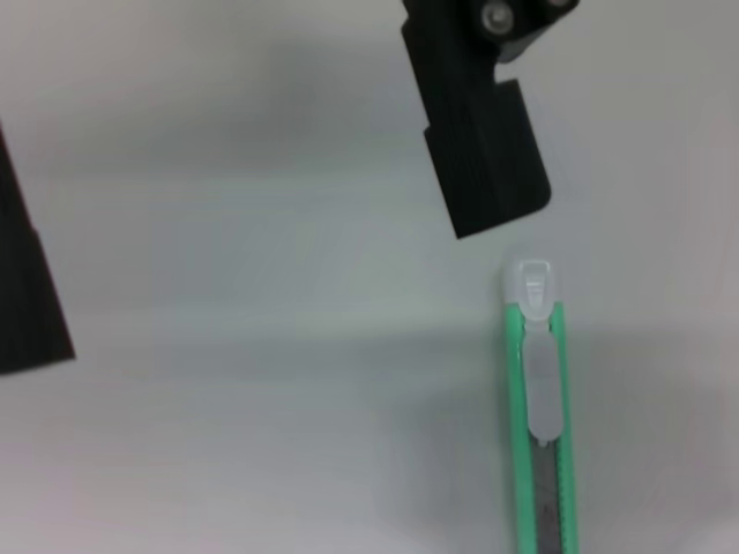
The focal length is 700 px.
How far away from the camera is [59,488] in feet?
0.613

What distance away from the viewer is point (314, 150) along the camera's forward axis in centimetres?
20.7

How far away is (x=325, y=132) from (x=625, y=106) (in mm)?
91

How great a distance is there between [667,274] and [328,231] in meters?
0.099

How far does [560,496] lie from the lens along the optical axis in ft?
0.617

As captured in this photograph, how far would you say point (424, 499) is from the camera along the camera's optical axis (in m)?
0.191

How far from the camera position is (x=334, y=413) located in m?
0.194

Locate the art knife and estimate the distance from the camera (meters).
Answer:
[538, 404], 0.191 meters

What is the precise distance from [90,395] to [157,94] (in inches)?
3.51

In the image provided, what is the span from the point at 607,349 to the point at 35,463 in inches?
6.27

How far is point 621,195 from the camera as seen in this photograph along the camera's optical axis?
0.208m

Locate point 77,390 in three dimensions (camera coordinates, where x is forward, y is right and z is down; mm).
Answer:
(192, -81, 30)

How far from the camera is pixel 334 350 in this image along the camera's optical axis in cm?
19.6

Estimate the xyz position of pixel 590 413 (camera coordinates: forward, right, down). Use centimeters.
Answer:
(19.6, 5.9, 3.8)

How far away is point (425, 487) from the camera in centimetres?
19.2
